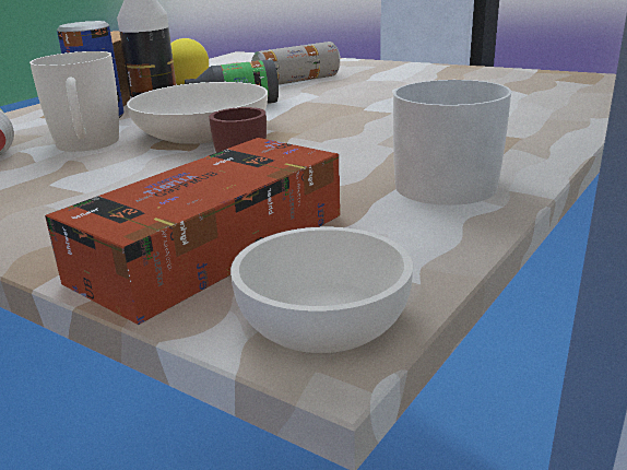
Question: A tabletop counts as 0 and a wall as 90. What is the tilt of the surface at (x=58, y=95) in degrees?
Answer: 88°

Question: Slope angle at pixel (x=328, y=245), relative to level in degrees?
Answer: 84°

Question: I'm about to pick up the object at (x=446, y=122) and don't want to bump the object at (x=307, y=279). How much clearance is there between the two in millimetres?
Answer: 142 mm

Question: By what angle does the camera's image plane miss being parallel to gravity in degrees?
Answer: 25°

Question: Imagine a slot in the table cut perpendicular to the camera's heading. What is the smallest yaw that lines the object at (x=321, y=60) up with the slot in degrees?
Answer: 28°

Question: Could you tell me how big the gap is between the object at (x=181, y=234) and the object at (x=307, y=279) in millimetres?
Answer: 32 mm

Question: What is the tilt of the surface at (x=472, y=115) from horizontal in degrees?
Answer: 90°

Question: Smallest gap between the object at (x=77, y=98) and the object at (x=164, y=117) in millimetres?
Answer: 12 mm

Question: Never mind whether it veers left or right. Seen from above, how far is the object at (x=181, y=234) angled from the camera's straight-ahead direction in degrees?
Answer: 40°

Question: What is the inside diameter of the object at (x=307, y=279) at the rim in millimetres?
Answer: 96 mm

